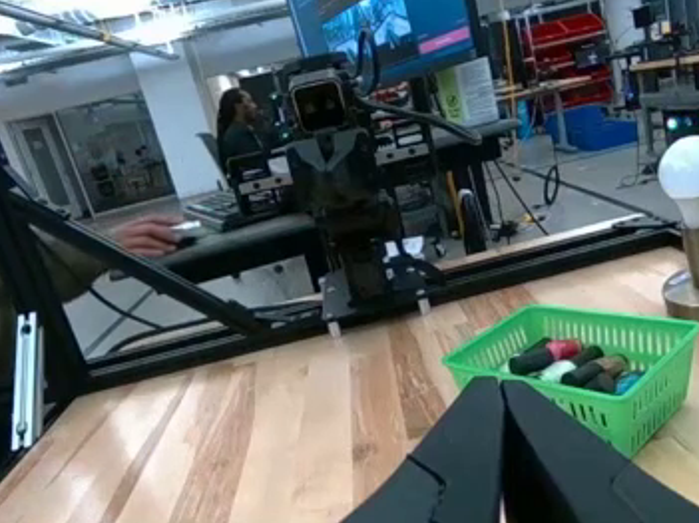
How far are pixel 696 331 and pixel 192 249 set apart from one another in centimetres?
89.3

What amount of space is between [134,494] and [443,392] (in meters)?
0.254

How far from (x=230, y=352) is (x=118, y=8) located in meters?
4.298

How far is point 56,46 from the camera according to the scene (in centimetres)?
448.8

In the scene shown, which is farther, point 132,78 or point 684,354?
point 132,78

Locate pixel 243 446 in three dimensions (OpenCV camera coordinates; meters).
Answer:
(-0.085, 0.153, 0.542)

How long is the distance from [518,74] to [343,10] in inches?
145.06

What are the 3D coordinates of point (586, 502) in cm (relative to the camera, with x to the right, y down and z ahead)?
(2.4, 2.4, 6.1)

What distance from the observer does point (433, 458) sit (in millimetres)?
73

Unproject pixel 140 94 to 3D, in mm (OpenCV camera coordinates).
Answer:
(-1368, -1105, 4579)

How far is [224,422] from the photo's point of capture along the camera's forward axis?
0.596 m

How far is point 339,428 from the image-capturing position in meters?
0.526

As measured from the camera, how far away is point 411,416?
510mm

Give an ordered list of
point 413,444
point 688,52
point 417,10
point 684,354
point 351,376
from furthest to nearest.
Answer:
point 688,52 > point 417,10 > point 351,376 > point 413,444 > point 684,354

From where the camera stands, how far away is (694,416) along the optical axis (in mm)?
403

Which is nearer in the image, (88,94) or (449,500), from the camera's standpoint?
(449,500)

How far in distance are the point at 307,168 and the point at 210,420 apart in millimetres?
248

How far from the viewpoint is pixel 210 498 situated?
0.478 metres

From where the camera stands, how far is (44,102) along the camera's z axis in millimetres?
4540

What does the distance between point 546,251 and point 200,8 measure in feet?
13.923

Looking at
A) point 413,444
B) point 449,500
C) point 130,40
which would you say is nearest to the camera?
point 449,500

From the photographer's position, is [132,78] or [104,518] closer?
[104,518]

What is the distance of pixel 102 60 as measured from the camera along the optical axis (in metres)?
4.534
